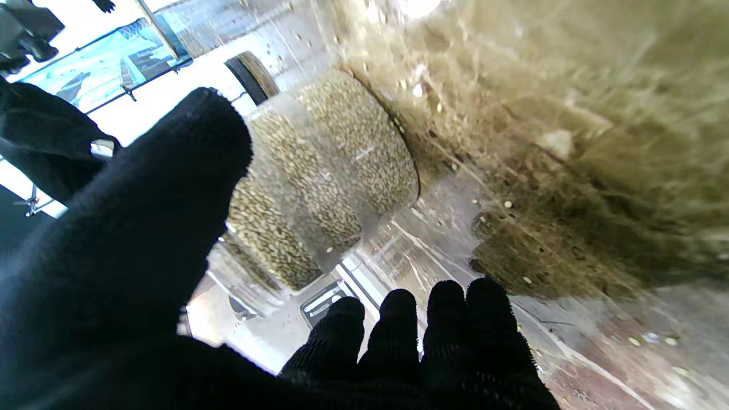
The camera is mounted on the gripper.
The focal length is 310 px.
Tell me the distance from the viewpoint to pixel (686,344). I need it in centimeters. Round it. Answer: 8 centimeters
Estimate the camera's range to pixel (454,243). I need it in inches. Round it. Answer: 6 inches
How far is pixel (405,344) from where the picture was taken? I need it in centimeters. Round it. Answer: 11 centimeters
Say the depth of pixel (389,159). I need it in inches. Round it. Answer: 5 inches
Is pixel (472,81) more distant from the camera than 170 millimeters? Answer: no
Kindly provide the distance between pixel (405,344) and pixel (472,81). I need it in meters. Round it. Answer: 0.09 meters
